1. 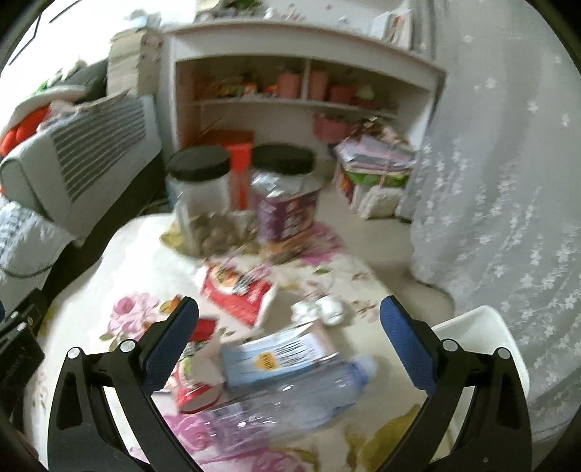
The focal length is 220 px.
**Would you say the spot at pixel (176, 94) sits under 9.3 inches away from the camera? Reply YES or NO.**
NO.

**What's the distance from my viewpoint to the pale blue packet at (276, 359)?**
~8.2 inches.

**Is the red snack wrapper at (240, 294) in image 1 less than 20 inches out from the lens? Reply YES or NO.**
YES.

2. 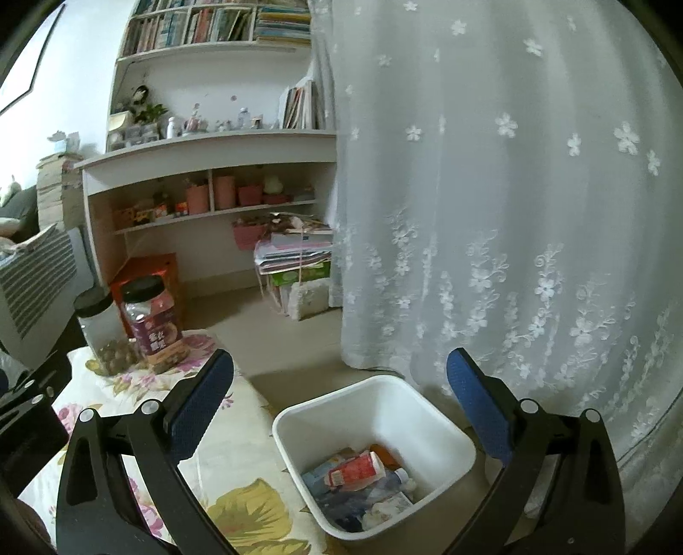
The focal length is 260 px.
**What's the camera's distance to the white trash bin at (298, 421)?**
~13.8 inches.

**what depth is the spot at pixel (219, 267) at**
~49.1 inches.

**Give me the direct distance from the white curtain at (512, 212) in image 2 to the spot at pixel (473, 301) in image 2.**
~6.2 inches.

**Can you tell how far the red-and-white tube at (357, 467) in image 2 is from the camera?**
~14.5 inches.

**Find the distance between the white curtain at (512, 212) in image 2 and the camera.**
~13.0 inches.

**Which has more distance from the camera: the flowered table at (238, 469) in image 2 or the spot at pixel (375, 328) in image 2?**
The spot at pixel (375, 328) in image 2.

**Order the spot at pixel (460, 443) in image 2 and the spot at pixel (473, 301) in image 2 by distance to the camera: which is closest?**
The spot at pixel (460, 443) in image 2.

